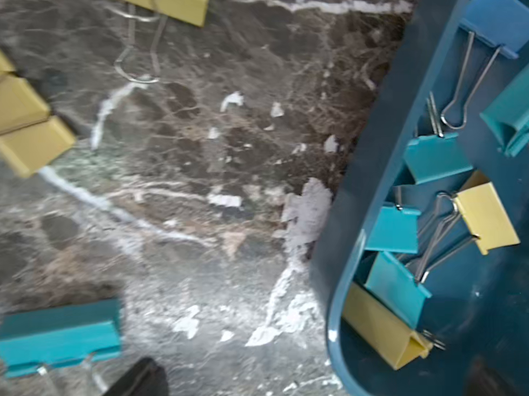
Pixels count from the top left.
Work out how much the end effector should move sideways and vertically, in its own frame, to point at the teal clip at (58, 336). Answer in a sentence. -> The in-plane displacement from the gripper axis to the teal clip at (58, 336) amounts to 11.8 centimetres to the left and 5.3 centimetres down.
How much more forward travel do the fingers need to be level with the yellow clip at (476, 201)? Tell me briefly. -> 13.7 centimetres more.
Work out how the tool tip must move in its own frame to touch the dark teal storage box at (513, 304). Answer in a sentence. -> The gripper should go 13.0 centimetres to the right, 8.9 centimetres down and 11.1 centimetres forward.
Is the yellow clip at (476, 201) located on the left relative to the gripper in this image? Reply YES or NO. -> NO
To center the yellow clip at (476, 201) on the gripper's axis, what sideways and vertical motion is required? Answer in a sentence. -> In the gripper frame, pointing the fingers straight at the yellow clip at (476, 201) calls for a shift of 10.6 centimetres to the right and 3.2 centimetres down.
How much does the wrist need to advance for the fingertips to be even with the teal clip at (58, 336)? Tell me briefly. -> 5.7 centimetres.
